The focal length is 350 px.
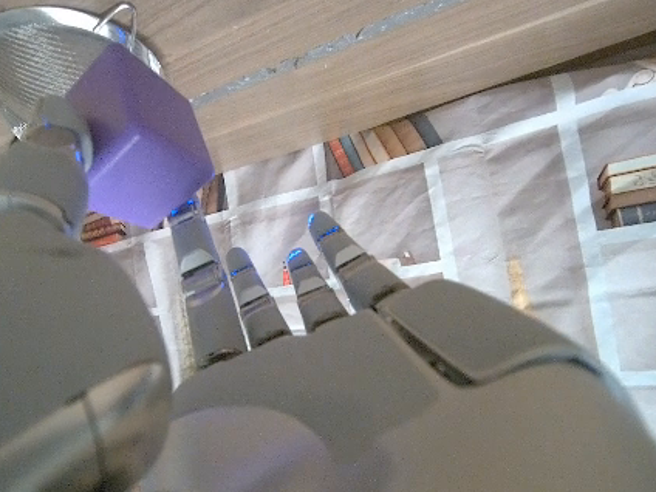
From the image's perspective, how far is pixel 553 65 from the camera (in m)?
0.501

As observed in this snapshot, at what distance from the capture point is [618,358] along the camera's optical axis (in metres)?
0.491

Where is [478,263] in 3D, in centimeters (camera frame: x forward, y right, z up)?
(52.5, 20.1, -2.4)

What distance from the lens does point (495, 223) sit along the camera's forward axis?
1.705 feet

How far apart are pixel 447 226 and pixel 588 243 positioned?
0.156m

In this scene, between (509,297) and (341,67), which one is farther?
(509,297)

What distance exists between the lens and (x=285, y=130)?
0.502 meters

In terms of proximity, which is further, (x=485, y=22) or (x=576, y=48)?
(x=576, y=48)

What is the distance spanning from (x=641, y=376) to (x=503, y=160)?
28.6 centimetres

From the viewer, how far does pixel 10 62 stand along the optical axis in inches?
7.86

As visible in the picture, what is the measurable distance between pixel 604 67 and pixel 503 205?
0.171m

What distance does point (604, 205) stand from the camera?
1.601ft

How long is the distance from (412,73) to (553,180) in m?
0.229

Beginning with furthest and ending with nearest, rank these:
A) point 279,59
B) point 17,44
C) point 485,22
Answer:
point 485,22, point 279,59, point 17,44

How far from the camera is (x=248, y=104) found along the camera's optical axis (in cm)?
38.9

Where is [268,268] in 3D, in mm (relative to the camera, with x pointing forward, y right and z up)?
(616, -112, -38)

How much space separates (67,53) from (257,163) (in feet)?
1.364

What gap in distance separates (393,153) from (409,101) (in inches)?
2.90

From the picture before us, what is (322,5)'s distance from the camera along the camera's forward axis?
0.265m

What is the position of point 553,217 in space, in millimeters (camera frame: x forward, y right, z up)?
(502, 278, 32)

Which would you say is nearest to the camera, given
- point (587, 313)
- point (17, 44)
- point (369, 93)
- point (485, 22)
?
point (17, 44)

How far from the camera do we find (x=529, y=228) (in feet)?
1.670

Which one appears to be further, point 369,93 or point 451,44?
point 369,93
